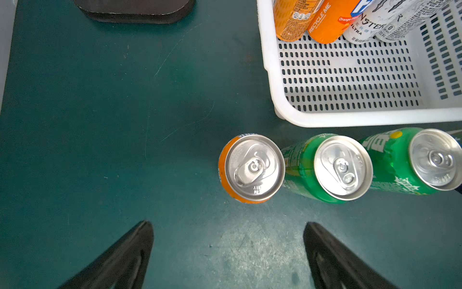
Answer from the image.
**Estimate the sideways and vertical offset of the green can at (328, 163) from the gripper's line of sight. [inches]**
right 3.6; up 0.2

**Estimate the sideways and vertical offset of the white basket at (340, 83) from the gripper's line of sight. [inches]**
right 7.7; up 1.7

**How far in the gripper's pointing direction does the white basket lie beyond the fingertips in inches? Digits only.**
9.0

**Ignoring left-right and up-down, how far ahead of the fingers along the gripper's axis is the green can at (328, 163) in inches? Digits only.**
2.4

